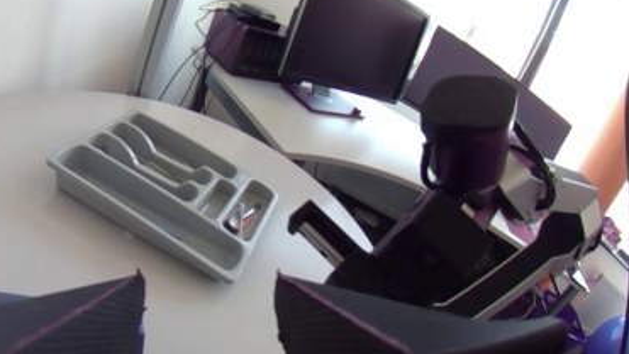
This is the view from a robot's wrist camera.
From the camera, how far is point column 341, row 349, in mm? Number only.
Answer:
66
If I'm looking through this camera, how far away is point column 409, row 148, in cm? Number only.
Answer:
162.3
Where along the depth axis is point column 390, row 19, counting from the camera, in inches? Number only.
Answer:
56.0
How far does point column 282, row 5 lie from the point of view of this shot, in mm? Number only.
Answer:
2047
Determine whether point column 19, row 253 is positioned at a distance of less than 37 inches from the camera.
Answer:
yes
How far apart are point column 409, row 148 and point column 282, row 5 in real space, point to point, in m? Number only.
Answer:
1.101
